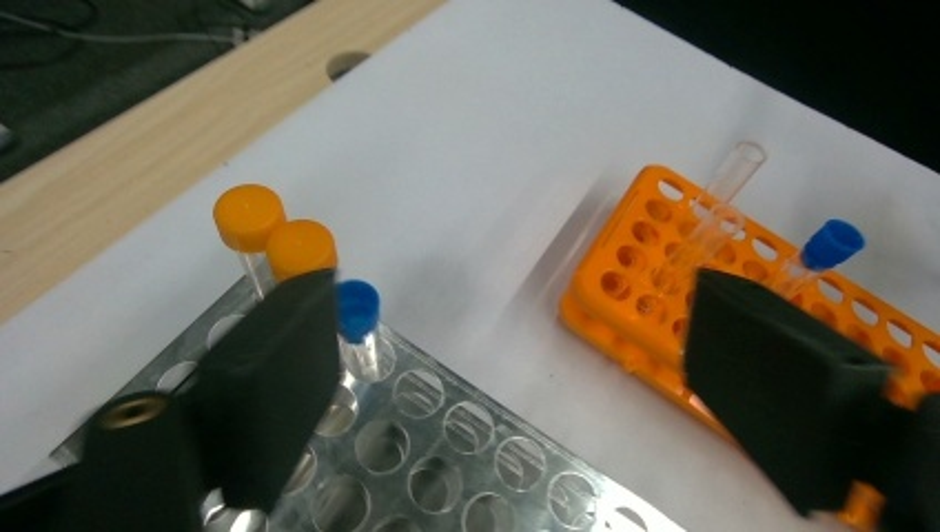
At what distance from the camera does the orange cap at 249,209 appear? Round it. Somewhere near 15cm.
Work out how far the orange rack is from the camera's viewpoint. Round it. Maybe 25cm.
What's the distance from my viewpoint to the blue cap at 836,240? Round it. Looks like 19cm.
